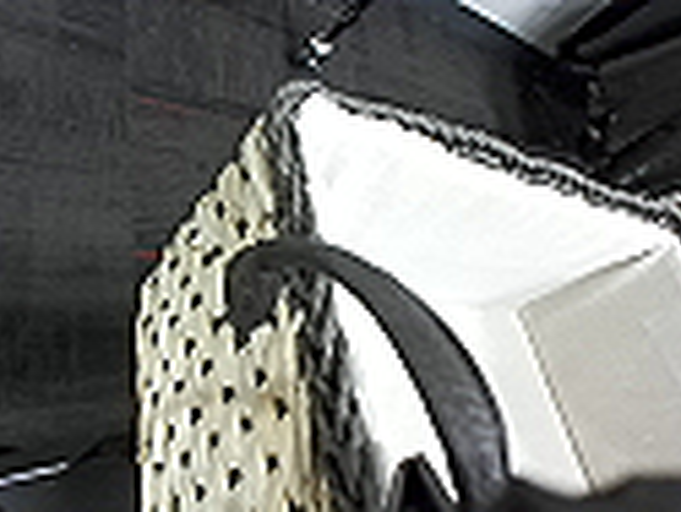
**Question:** How far would I have to move to get from the dark floor seen at 35,204 to the spot at 678,160 in a straight line in m? Round it. Format: JSON
**Answer:** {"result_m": 1.6}

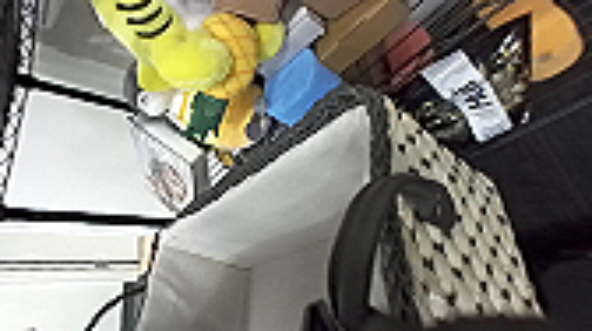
**Question:** How far would I have to move to get from the spot at 61,181 to the yellow plush seen at 185,44 in a straight line in m? Round it. Format: JSON
**Answer:** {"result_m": 1.2}

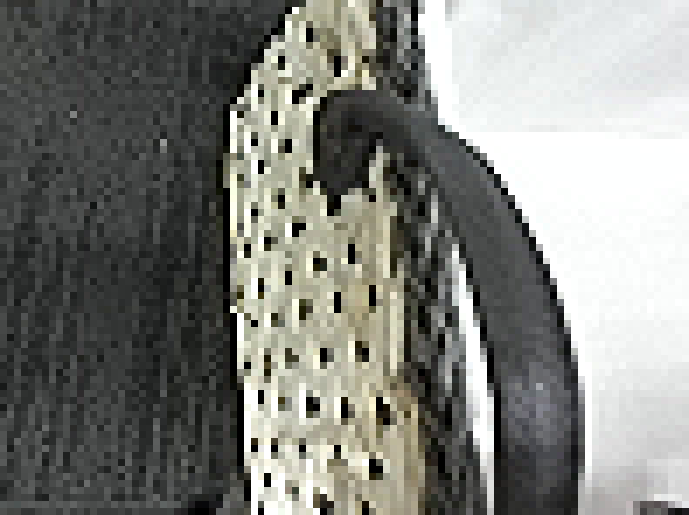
**Question:** How far would I have to move to get from the spot at 100,504 to the spot at 233,93 in a straight line in m? Round it. Format: JSON
**Answer:** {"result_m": 0.2}

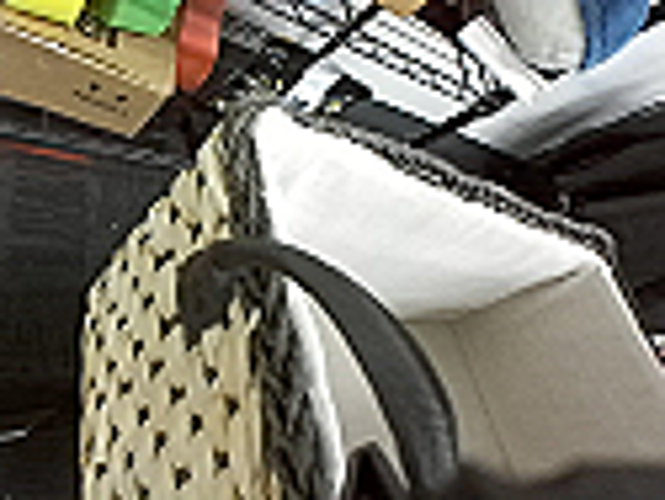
**Question:** How far would I have to move to get from the spot at 375,114 to the spot at 651,77 in a straight line in m? Round it. Format: JSON
**Answer:** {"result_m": 0.9}

